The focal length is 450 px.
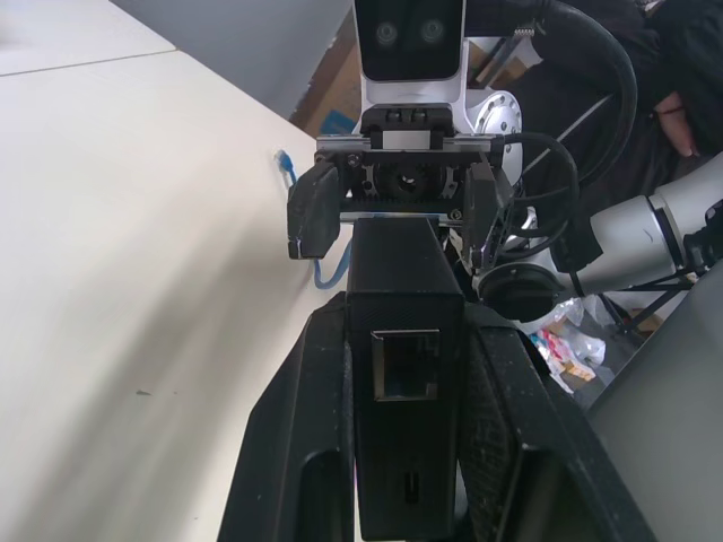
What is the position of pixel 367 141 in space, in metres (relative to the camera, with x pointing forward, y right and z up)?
(0.179, 0.002, 0.053)

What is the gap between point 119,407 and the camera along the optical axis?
0.208m

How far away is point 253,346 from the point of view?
0.937 feet

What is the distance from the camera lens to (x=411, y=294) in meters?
0.078

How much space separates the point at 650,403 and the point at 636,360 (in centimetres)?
4.5

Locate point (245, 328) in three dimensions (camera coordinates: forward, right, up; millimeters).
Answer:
(293, -76, -36)

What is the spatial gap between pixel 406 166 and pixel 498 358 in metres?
0.120

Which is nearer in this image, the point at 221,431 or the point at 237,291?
the point at 221,431

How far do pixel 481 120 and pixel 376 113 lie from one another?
17.2cm

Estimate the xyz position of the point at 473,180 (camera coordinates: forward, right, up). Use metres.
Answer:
(0.146, 0.037, 0.030)

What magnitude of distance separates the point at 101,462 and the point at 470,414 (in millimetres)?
181

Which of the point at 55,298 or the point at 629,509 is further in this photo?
the point at 55,298

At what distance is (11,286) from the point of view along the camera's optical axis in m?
0.218

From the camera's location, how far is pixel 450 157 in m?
0.169

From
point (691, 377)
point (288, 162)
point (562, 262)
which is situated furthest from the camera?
point (288, 162)

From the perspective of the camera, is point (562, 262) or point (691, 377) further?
point (562, 262)

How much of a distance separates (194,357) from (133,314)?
4.2 cm

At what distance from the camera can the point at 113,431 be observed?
0.653ft

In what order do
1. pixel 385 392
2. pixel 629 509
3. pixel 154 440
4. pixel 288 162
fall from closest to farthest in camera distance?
pixel 629 509 → pixel 385 392 → pixel 154 440 → pixel 288 162

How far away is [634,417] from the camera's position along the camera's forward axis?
11.27 inches

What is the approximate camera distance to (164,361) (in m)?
0.240

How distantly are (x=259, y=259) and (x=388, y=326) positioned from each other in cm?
29.1

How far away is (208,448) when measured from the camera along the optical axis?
0.221m
